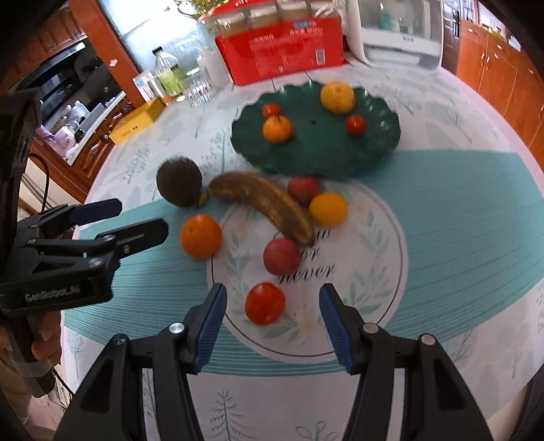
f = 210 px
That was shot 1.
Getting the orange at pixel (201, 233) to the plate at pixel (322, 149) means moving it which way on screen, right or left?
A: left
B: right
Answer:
B
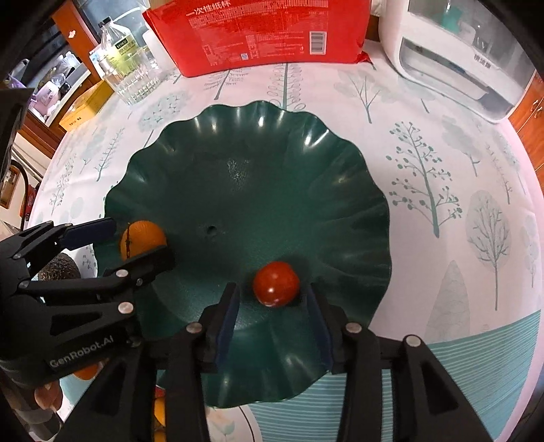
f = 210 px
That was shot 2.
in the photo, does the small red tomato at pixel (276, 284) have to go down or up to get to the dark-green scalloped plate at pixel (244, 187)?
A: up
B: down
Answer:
A
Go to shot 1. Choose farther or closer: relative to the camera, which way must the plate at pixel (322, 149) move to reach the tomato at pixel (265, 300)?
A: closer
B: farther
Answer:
A
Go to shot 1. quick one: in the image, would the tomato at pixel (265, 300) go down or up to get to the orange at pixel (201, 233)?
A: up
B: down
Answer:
A
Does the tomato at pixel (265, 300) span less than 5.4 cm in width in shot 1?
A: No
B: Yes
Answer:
B
